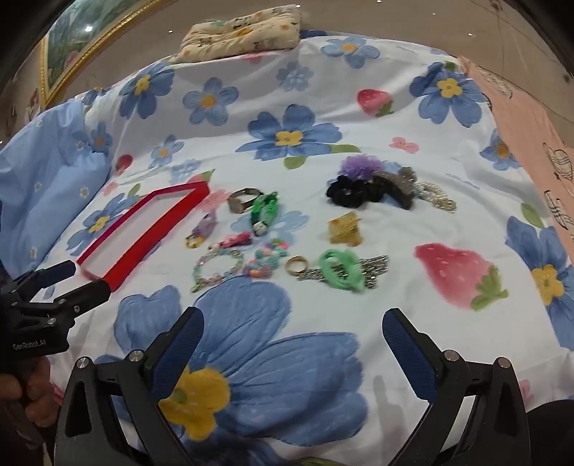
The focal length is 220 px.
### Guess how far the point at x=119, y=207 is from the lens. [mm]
Roughly 493 mm.

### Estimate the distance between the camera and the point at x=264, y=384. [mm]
Roughly 141 mm.

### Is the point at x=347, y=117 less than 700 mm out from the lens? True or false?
True.

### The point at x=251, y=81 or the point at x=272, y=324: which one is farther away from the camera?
The point at x=251, y=81.

